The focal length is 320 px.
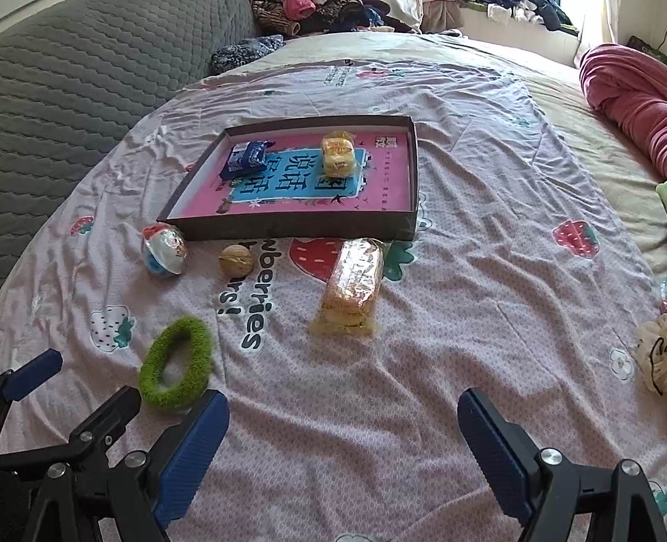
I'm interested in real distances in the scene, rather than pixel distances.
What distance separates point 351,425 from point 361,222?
7.38 inches

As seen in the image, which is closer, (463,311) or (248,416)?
(248,416)

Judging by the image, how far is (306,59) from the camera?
0.90 metres

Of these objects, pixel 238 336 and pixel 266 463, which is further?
pixel 238 336

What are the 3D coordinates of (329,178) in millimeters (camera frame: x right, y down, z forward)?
(-6, -117, 385)

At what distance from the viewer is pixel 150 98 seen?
0.79 meters

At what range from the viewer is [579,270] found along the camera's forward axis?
9.77 inches

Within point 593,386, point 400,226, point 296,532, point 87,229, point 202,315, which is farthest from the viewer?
point 87,229

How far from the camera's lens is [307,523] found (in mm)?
150

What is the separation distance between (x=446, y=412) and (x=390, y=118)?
0.41 metres

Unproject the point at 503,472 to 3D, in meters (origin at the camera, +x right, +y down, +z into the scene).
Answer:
(0.049, 0.056, 0.066)

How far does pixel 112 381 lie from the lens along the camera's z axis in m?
0.23

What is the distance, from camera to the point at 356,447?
0.18 m

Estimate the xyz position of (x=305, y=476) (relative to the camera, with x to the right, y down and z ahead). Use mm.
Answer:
(-19, 130, 170)

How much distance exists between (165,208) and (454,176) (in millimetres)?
366

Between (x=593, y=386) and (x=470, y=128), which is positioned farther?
(x=470, y=128)

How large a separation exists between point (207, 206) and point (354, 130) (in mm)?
245

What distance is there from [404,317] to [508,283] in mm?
106

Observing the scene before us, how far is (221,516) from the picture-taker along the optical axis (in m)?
0.15

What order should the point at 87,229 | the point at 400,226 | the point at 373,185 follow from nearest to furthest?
the point at 400,226
the point at 373,185
the point at 87,229

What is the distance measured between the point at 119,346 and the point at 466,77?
86.3 centimetres

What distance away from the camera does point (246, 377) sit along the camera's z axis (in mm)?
222

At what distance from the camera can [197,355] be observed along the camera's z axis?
0.724ft
